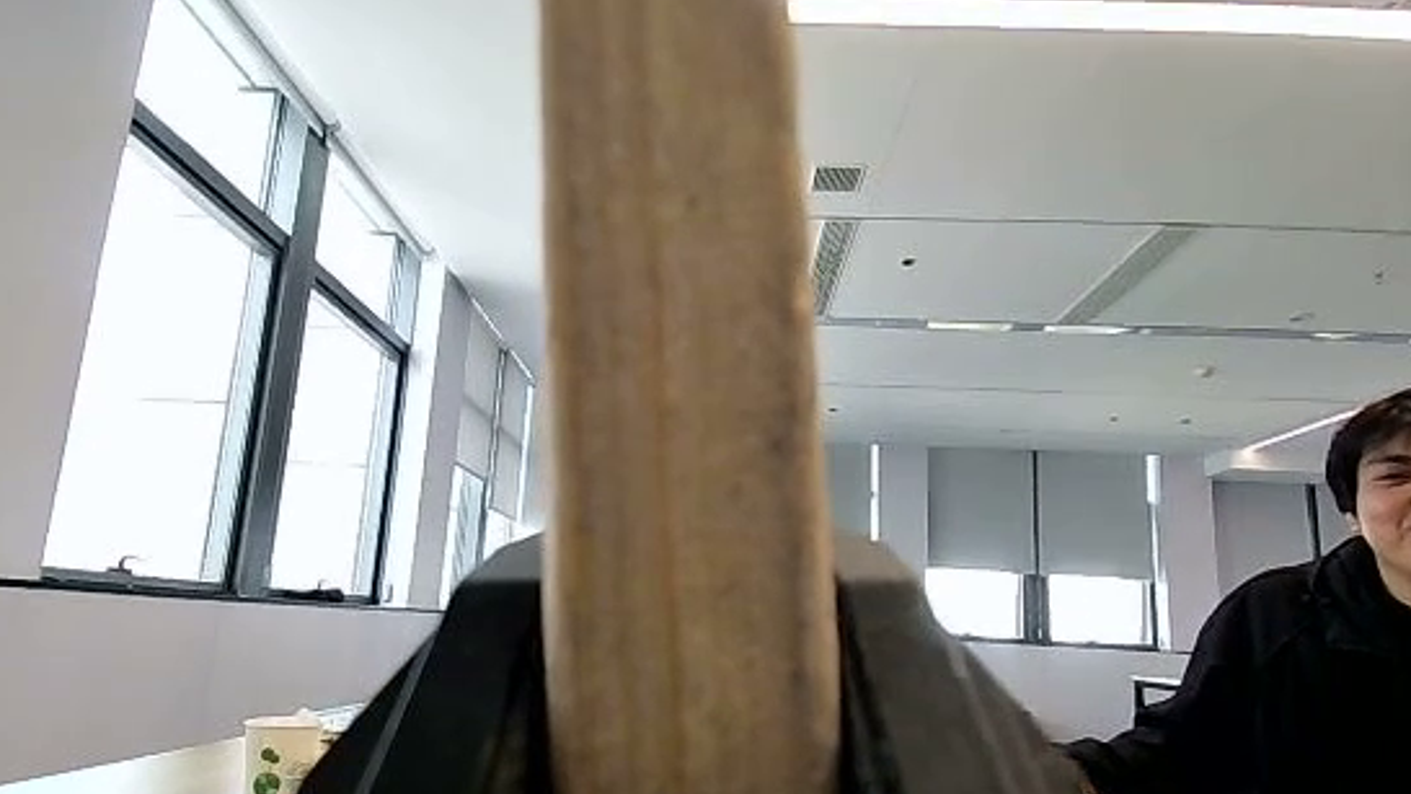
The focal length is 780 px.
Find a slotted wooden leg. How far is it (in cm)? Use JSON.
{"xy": [691, 640], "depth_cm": 6.1}
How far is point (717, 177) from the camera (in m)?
0.064
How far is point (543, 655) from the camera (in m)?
0.068
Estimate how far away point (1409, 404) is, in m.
0.879
